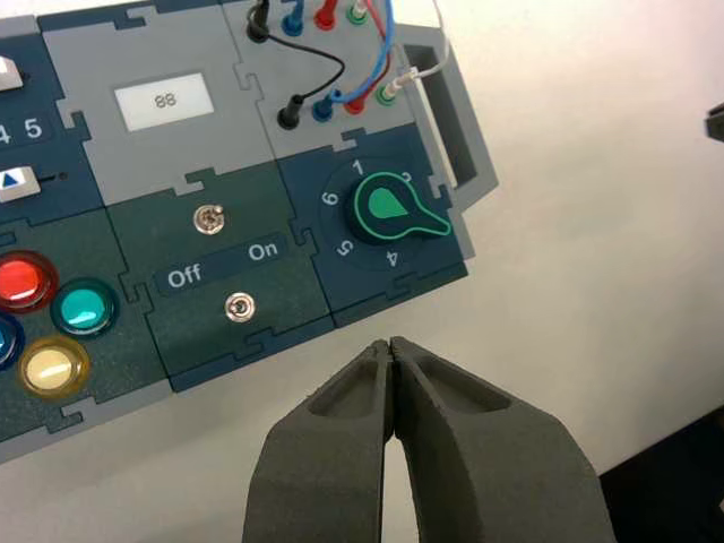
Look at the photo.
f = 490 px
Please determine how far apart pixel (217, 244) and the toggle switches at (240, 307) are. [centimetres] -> about 3.8 centimetres
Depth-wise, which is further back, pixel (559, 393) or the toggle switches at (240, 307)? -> pixel (559, 393)
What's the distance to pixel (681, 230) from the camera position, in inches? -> about 20.4 inches
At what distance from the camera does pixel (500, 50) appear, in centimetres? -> about 46.1 centimetres
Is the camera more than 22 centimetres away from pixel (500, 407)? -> no
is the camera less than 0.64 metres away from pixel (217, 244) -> yes
